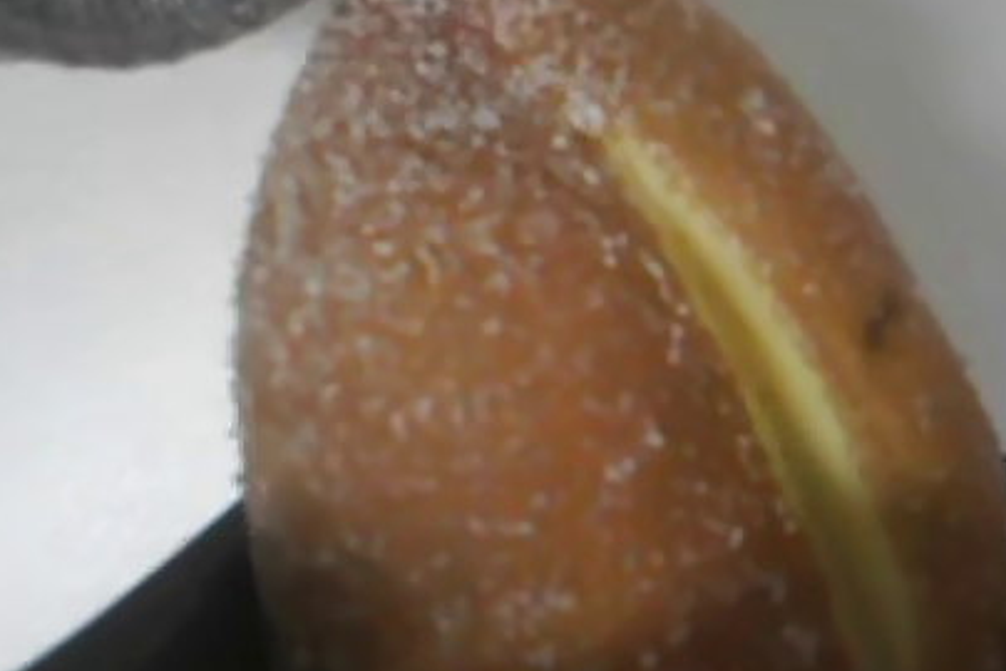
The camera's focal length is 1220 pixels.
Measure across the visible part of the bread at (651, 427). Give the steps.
Physical span: about 5.9 cm
Opposite edges: (242, 427), (989, 427)
Apparent span = 989 - 242 = 747 px
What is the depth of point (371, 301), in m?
0.091
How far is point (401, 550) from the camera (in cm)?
9.0
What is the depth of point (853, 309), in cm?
8.7
